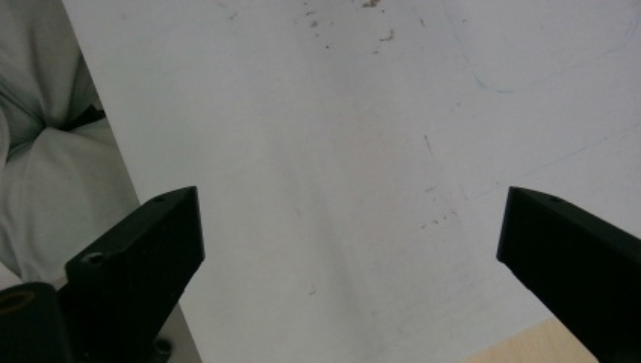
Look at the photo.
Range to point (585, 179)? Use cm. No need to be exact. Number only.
29
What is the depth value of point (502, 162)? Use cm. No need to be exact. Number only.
28
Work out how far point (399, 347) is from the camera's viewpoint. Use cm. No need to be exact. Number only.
27
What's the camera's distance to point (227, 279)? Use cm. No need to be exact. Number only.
26
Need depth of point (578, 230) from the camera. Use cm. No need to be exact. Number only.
7
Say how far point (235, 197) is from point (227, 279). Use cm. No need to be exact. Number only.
6
